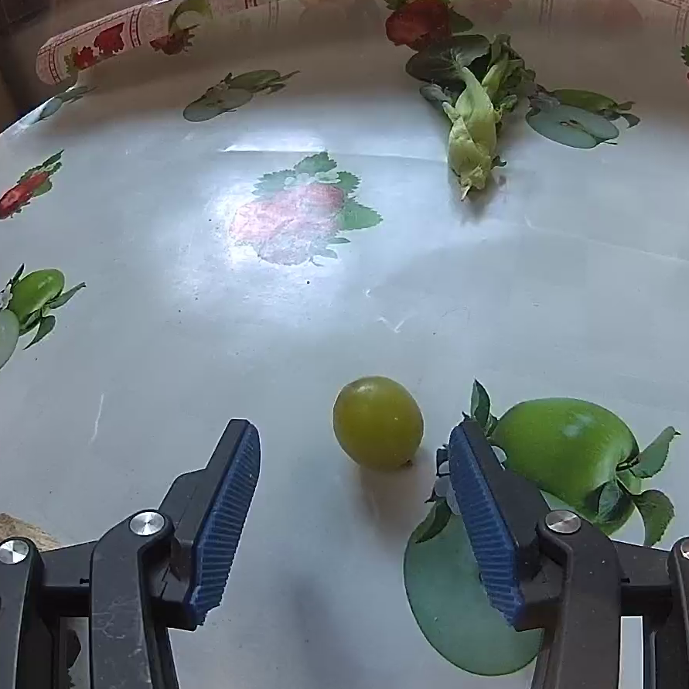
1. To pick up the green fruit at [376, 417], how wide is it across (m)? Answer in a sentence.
Measured across, the green fruit at [376, 417] comes to 0.025 meters.
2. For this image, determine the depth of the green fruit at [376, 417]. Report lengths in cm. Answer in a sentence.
The camera sees the green fruit at [376, 417] at a depth of 12.6 centimeters.
